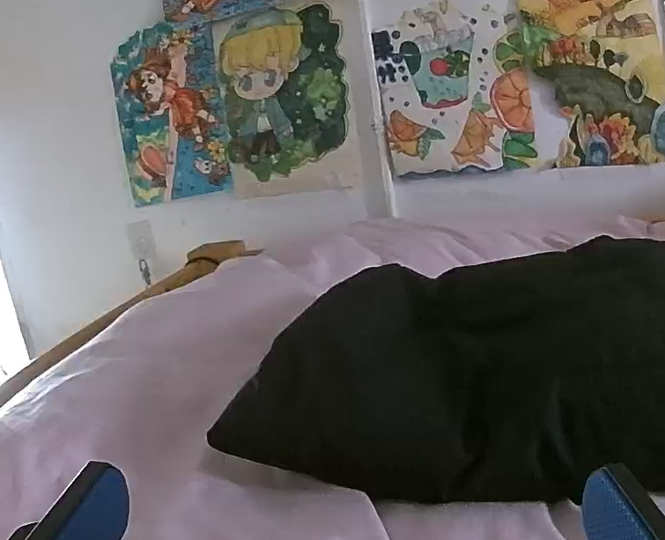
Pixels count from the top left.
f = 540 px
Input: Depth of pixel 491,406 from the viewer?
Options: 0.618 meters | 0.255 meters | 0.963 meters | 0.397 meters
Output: 0.255 meters
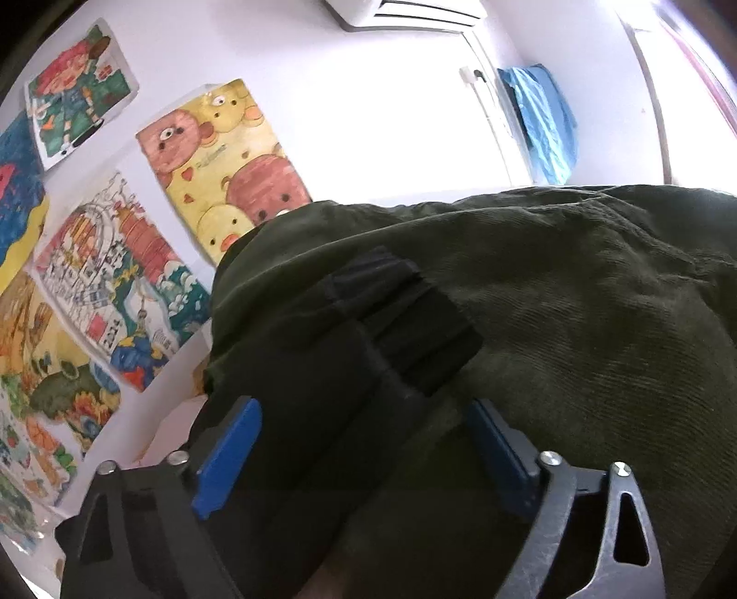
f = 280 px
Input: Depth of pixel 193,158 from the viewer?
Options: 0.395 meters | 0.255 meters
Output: 0.395 meters
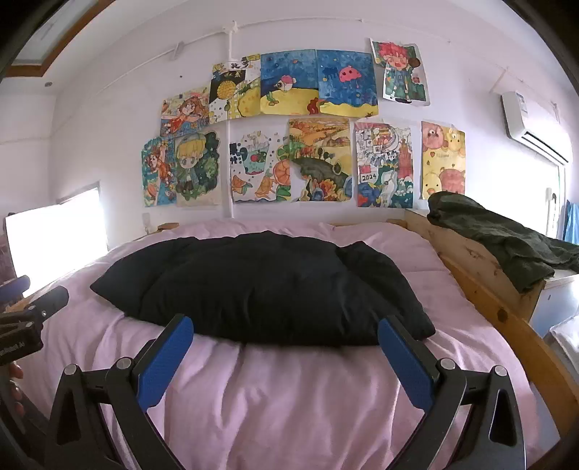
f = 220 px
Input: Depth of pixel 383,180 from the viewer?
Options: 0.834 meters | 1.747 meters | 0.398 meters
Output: 0.834 meters
